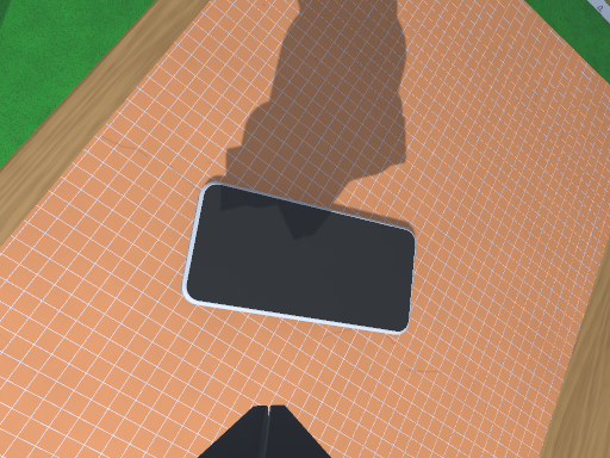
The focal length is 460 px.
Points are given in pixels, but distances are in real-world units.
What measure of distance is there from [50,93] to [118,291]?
2.507 feet

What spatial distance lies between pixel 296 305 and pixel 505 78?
0.826ft

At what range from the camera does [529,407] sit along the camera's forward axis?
32.0 cm

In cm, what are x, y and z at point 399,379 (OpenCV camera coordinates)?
(5.9, 9.4, 28.6)

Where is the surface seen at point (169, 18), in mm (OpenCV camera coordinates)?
(-78, -122, 267)

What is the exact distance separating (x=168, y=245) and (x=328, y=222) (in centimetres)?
9.2

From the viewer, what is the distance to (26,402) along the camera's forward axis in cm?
21.2

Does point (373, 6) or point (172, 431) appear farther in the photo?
point (373, 6)

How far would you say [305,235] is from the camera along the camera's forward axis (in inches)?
10.55

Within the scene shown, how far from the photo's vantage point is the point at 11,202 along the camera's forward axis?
0.222 meters

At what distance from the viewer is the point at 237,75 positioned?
0.277 metres

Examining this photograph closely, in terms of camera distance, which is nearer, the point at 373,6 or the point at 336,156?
the point at 336,156

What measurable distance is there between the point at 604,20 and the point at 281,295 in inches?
68.67

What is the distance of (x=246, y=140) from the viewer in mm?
272

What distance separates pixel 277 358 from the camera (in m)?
0.259

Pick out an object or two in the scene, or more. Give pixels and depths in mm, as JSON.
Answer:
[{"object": "phone", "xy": [298, 261], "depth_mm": 264}]

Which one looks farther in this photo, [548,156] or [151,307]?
[548,156]

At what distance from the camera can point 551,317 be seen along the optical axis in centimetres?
34.0
